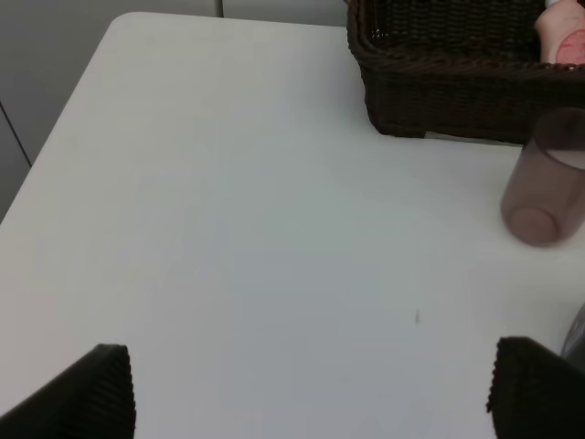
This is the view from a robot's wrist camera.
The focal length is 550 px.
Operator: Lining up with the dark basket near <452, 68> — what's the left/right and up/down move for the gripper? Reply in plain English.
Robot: Shift 4.8 in to the right and 0.6 in up.
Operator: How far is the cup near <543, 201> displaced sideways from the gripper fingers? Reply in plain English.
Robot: I'd say 7.2 in to the right.
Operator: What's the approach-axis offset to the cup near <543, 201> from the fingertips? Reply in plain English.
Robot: Close to 11.4 in.
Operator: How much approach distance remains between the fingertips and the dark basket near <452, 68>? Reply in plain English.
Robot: It's 14.1 in.
